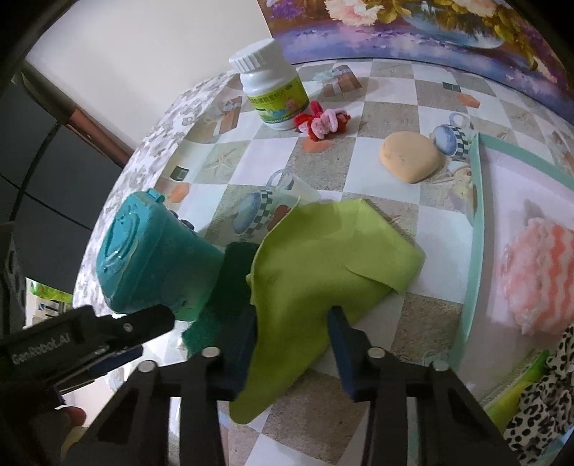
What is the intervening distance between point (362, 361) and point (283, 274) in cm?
6.8

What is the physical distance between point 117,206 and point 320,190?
419 mm

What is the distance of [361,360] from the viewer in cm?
7.3

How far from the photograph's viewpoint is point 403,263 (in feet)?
0.412

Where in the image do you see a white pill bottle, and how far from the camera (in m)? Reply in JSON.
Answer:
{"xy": [273, 93], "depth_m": 0.170}

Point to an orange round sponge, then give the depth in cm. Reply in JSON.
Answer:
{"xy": [409, 156], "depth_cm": 13.9}

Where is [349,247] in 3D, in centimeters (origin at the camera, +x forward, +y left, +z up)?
(13.8, -3.8, 0.4)

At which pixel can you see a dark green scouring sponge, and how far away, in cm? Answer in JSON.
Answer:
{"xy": [224, 287], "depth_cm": 14.5}

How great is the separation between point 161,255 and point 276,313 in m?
0.076

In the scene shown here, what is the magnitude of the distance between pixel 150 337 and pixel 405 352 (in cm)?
15.2

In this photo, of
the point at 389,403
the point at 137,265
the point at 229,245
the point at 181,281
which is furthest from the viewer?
the point at 229,245

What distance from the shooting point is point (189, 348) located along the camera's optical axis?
0.451 feet

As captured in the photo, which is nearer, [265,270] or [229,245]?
[265,270]

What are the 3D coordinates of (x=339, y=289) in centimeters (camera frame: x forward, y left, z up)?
(12.3, -2.8, -2.1)

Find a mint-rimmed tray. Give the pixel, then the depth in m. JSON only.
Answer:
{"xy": [477, 231], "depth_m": 0.104}

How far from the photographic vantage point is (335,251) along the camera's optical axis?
0.136m

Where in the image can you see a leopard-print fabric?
(545,394)

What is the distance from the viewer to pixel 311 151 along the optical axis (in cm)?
19.4

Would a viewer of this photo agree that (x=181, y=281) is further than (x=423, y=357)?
Yes

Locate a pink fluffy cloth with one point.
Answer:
(538, 272)

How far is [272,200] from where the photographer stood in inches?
7.45

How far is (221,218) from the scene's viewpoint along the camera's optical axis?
0.205 meters

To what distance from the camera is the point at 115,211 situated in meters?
0.341
